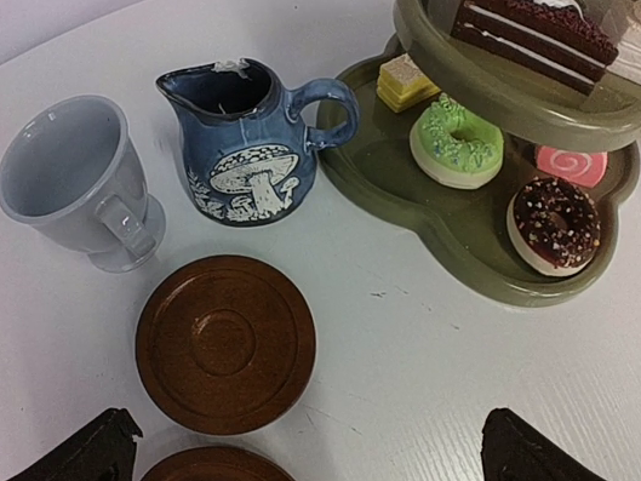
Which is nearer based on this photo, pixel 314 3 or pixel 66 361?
pixel 66 361

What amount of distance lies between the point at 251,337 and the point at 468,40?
0.645 ft

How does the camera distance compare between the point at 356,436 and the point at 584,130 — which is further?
the point at 356,436

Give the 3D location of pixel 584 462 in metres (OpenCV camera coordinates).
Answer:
(0.168, 0.142, 0.199)

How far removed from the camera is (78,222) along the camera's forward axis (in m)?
0.18

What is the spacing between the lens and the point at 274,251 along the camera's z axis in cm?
26.7

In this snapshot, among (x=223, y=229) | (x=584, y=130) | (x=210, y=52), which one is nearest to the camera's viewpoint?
(x=584, y=130)

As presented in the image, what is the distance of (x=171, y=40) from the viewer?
36.8 cm

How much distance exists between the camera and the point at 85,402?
0.22m

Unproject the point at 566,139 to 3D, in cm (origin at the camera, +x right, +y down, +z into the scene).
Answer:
(9.7, -3.9, 13.9)

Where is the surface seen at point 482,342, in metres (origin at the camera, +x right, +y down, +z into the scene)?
(0.100, 0.063, 0.238)

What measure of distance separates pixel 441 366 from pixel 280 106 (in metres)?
0.18

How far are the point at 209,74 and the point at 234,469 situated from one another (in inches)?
8.98

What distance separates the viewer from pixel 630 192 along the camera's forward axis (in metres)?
0.27

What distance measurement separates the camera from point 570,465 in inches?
2.51

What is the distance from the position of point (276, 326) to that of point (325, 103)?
0.17 meters

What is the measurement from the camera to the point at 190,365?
227 millimetres

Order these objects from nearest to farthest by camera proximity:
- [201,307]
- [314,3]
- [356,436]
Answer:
[356,436]
[201,307]
[314,3]

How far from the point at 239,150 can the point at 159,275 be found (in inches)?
4.05

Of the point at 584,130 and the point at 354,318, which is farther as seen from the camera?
the point at 354,318

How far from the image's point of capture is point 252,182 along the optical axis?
0.24m

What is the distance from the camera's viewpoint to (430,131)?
10.38 inches

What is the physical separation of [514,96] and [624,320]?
20.9 centimetres
